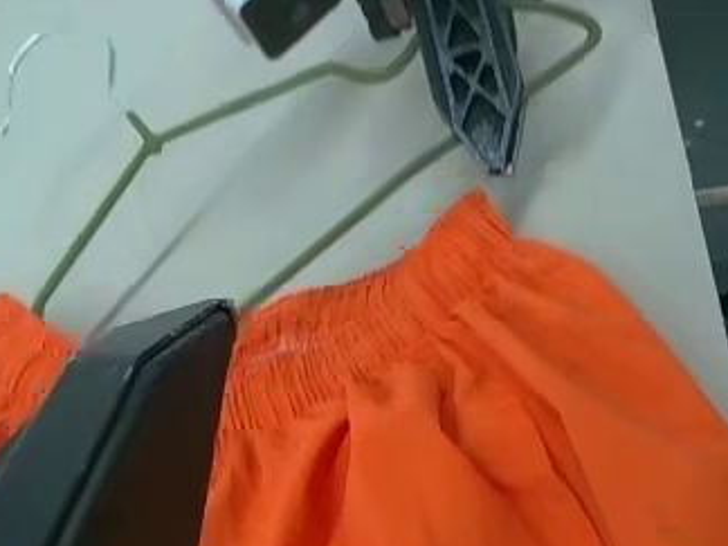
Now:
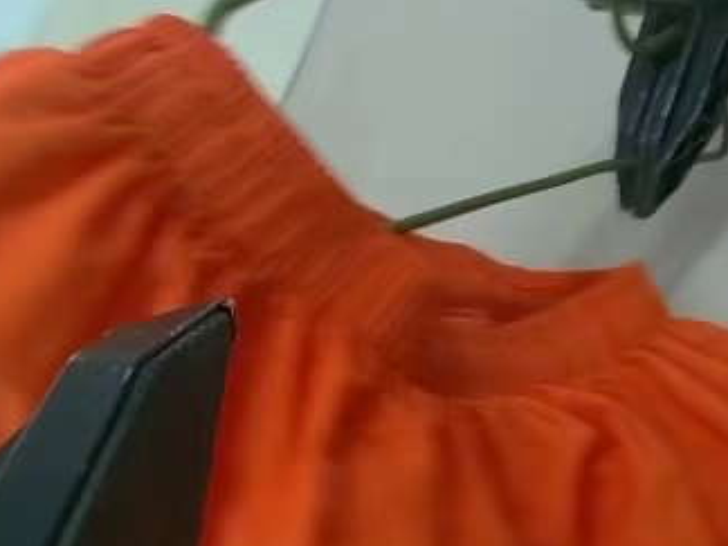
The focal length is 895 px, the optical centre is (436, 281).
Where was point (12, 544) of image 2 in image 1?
on the gripper
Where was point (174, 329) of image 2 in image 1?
on the gripper
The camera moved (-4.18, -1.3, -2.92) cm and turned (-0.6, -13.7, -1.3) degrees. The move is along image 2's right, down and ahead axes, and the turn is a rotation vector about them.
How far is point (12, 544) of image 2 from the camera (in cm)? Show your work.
Match in image 1: it moves with the camera, so can't triangulate
Estimated depth ≈ 6.1 cm
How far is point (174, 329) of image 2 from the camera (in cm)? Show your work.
Match in image 1: it moves with the camera, so can't triangulate
Estimated depth ≈ 8.9 cm
